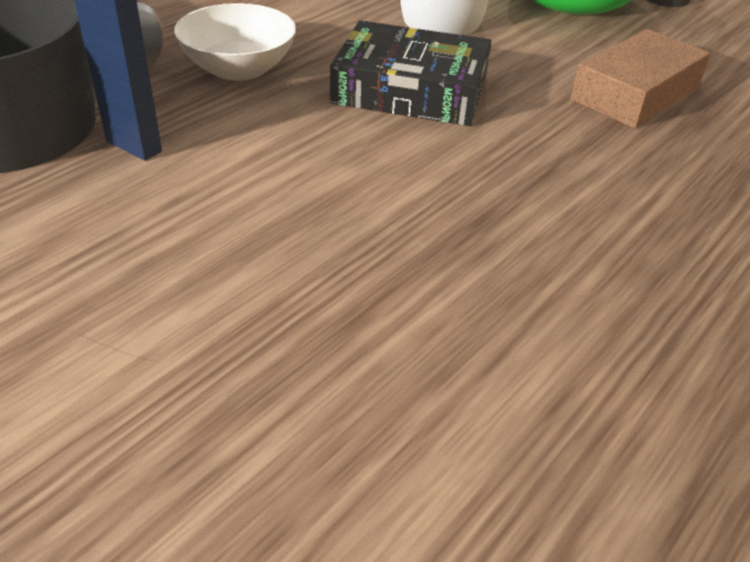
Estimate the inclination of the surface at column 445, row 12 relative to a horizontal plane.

85 degrees

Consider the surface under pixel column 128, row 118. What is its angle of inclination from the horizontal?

90 degrees

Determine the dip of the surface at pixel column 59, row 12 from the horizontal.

88 degrees

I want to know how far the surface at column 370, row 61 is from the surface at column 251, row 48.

108 millimeters

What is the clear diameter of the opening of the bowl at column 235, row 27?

81 millimeters

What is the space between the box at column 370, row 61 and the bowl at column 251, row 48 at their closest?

36 millimeters

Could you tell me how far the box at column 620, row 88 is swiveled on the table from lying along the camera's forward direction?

43 degrees

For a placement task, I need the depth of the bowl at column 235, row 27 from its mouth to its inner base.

23 millimeters

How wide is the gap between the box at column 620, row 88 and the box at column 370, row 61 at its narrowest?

62 millimeters

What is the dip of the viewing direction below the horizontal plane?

42 degrees

